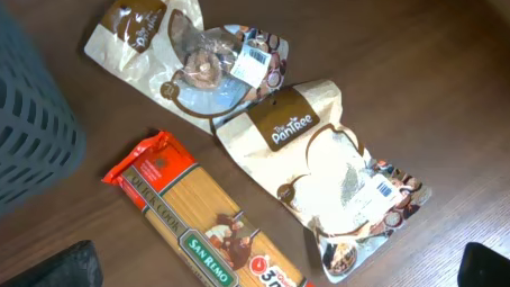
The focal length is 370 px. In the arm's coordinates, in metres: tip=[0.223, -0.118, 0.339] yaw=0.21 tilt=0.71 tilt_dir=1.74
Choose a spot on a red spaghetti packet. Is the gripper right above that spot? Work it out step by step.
Red spaghetti packet: at (253, 279)
Where the gripper would land: (271, 237)
Gap right in the picture ≈ -0.018 m
Gap up in the picture ≈ -0.043 m
Picture right, in the arm's axes = (cos(yaw), sin(yaw)) = (cos(0.21), sin(0.21)) = (0.978, 0.208)
Picture up, in the arm's axes = (-sin(yaw), cos(yaw)) = (-0.208, 0.978)
Move = gap right × picture right + gap up × picture up = -0.018 × (0.978, 0.208) + (-0.043) × (-0.208, 0.978) = (-0.009, -0.046) m
New position = tip + move = (0.223, -0.118) + (-0.009, -0.046) = (0.214, -0.164) m
Length of the move = √((-0.009)² + (-0.046)²) = 0.047 m
Lined up (within 0.02 m)? 0.047 ≥ 0.02, so no
